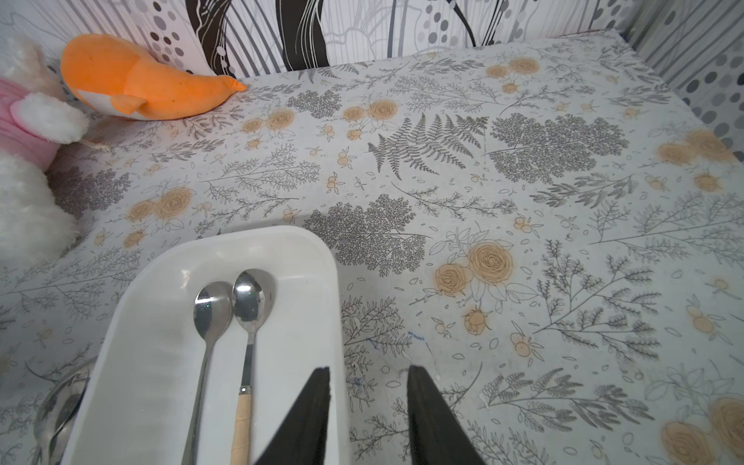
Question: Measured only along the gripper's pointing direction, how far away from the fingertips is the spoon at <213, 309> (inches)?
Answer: Approximately 4.3 inches.

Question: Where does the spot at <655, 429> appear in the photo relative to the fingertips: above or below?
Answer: In the photo, the spot at <655, 429> is below the fingertips.

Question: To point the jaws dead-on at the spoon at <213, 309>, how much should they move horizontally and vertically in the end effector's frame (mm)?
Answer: Go 135 millimeters to the left and 67 millimeters down.

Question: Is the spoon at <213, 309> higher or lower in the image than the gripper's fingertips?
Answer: The spoon at <213, 309> is higher in the image.

